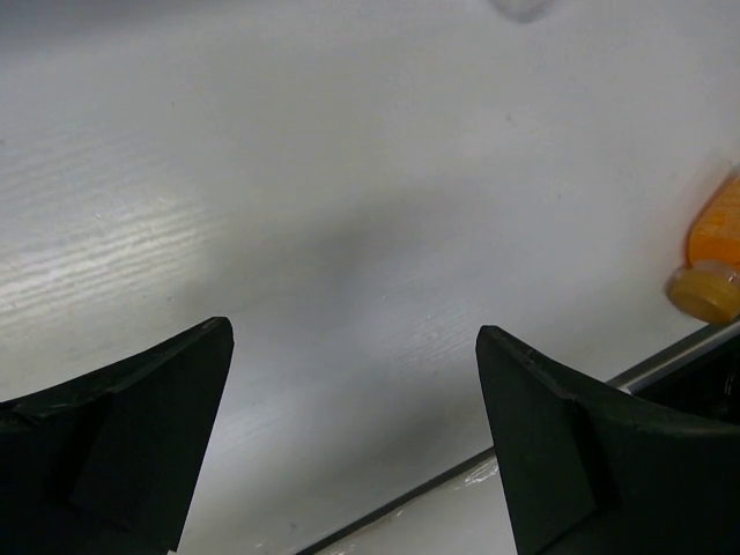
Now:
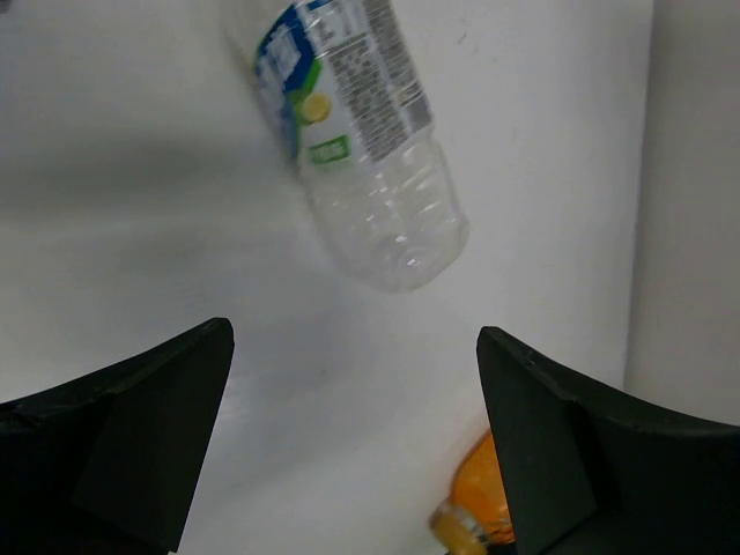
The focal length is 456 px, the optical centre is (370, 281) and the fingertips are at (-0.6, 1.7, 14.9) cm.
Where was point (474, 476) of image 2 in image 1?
[710, 226]
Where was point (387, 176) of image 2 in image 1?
out of view
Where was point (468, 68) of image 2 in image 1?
out of view
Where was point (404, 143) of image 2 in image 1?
out of view
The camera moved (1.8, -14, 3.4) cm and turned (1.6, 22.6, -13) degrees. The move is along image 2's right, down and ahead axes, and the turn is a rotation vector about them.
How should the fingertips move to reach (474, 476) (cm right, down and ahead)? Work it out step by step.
Same point in image 1: (710, 226)
Lens distortion: small
Corrected for the turn = (710, 226) rotated by (-1.6, -22.6, 13) degrees = (487, 293)
Shift in y = 293 - 476 = -183 px
Pixels from centre = 293 - 281 = 12 px
Depth = (focal length * move down - pixels from centre * move ahead) / shift = (456 * (-14) - 12 * 3.4) / (-183) = (-6384 - 40.8) / (-183) = -6424.8 / (-183) = 35.1 cm
Right of the camera ≈ 8.1 cm
Down from the camera ≈ 15.2 cm
Offset = (right, down, depth) - fingertips = (8.1, 15.2, 35.1) - (-0.6, 1.7, 14.9) = (8.7, 13.5, 20.2) cm
Between the fingers? no
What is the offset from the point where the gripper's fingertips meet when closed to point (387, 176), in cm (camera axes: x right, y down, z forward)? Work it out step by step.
Same point in image 1: out of view, so can't triangulate
Depth ≈ 21.3 cm
Right of the camera = (x - centre x) * depth / focal length = (387 - 370) * 21.3 / 456 = 0.8 cm
Down from the camera = (y - centre y) * depth / focal length = (176 - 281) * 21.3 / 456 = -4.9 cm
Offset = (right, down, depth) - fingertips = (0.8, -4.9, 21.3) - (-0.6, 1.7, 14.9) = (1.4, -6.6, 6.4) cm
Between the fingers? no
